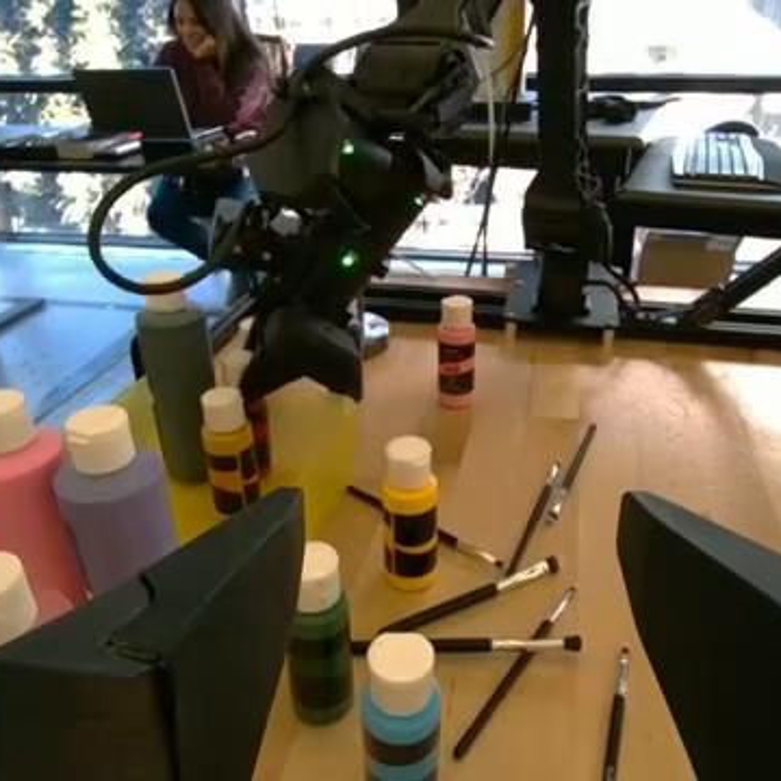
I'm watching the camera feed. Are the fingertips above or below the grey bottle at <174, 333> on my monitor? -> Below.
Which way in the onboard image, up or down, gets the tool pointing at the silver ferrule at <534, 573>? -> Down.
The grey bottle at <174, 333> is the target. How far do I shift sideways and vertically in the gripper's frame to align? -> 16.6 cm left; 7.0 cm down.
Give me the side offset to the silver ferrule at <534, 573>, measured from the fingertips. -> 8.0 cm right.
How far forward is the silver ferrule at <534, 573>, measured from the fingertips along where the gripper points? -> 29.3 cm.
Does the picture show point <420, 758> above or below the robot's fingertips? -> Below.
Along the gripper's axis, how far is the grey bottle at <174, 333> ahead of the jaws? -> 38.0 cm.
